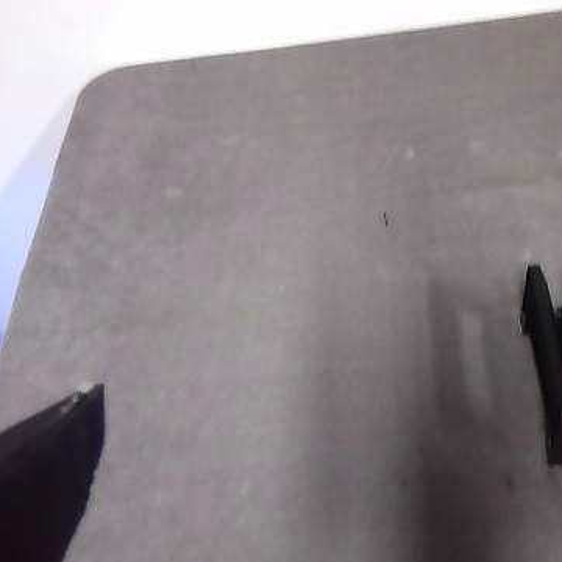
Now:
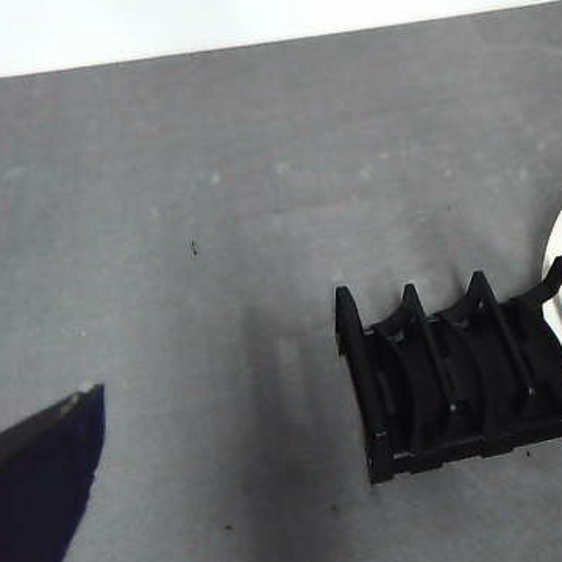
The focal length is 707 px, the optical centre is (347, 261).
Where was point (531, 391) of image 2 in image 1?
out of view
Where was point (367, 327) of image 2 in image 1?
[557, 309]
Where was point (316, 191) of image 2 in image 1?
[510, 171]
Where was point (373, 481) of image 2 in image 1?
[552, 462]
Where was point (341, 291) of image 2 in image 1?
[533, 270]
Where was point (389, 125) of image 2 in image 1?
out of view
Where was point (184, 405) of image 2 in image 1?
[368, 365]
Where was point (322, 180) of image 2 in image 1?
[517, 160]
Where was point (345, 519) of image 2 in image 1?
[519, 495]
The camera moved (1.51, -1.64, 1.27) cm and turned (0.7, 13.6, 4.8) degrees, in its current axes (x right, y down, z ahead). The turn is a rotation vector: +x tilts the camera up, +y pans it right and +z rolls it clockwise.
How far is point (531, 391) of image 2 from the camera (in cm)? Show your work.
Match in image 1: out of view, so can't triangulate
Depth ≈ 46.8 cm
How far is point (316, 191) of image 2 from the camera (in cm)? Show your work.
Match in image 1: (510, 171)
Lens distortion: small
Without the rotation = (510, 171) rotated by (-0.7, -13.6, -4.8) degrees = (332, 176)
Parallax in x = 332 - 316 = 16 px
Pixels from centre = 332 - 347 = -15 px
Depth = (focal length × move right - pixels from centre × move ahead) / parallax = (707 × 1.51 - (-15) × 1.27) / 16 = (1067.57 - (-19.05)) / 16 = 1086.62 / 16 = 67.9 cm
